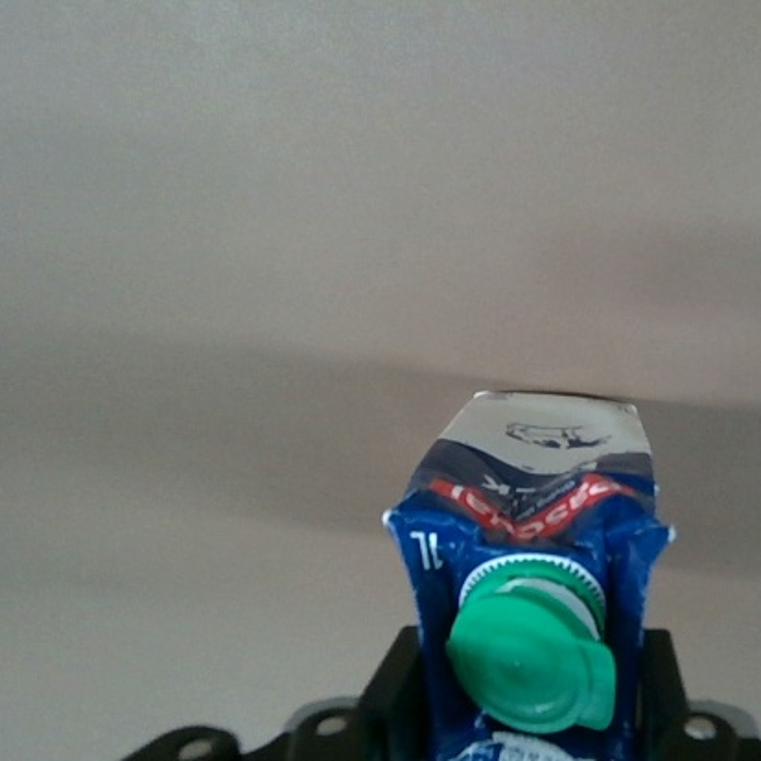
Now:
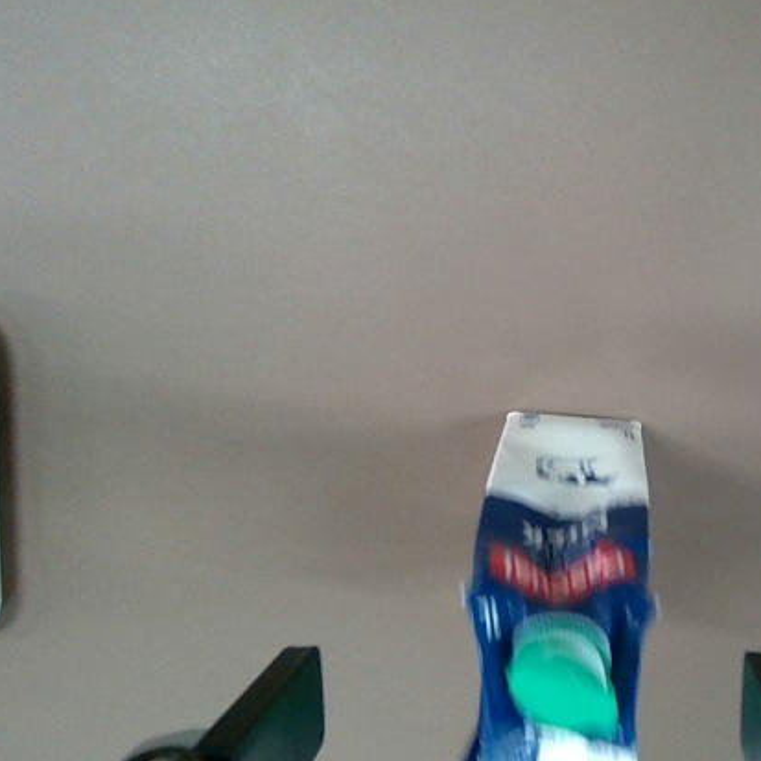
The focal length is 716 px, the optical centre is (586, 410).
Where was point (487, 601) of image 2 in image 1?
moved
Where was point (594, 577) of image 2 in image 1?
moved
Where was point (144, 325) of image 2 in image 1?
[15, 292]
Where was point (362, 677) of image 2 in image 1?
[316, 693]
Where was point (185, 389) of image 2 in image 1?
[76, 371]
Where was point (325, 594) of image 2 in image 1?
[267, 604]
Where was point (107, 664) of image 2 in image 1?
[21, 682]
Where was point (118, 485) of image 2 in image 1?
[8, 484]
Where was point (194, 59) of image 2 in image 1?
out of view
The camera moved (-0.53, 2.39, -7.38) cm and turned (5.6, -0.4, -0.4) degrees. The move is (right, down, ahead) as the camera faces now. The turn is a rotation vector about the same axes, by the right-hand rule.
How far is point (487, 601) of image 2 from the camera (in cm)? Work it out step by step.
Match in image 1: it moved, so can't triangulate
Depth ≈ 21.9 cm
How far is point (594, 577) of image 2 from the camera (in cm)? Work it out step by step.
Match in image 1: it moved, so can't triangulate
Depth ≈ 23.8 cm
